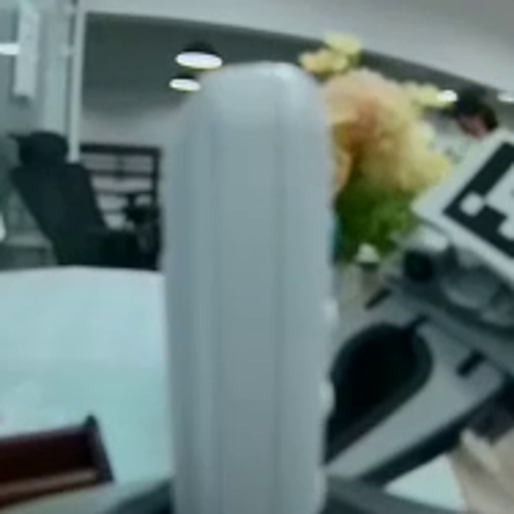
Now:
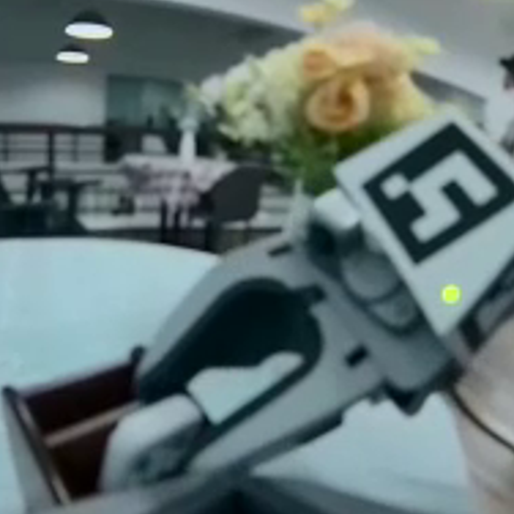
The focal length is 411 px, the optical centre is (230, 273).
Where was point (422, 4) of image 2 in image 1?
out of view
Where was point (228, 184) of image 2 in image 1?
hidden
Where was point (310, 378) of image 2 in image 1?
moved
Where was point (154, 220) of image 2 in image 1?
hidden
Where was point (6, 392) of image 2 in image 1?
out of view
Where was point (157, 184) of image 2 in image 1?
hidden
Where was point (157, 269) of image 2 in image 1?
hidden
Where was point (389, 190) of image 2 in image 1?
moved
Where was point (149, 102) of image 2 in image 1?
hidden
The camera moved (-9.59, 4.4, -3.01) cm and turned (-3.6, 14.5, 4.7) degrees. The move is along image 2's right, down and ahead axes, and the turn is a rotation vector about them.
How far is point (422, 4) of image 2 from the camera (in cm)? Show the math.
In image 1: out of view, so can't triangulate
Estimated depth ≈ 382.8 cm
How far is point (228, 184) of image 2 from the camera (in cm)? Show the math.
In image 1: hidden, so can't triangulate
Estimated depth ≈ 274.4 cm
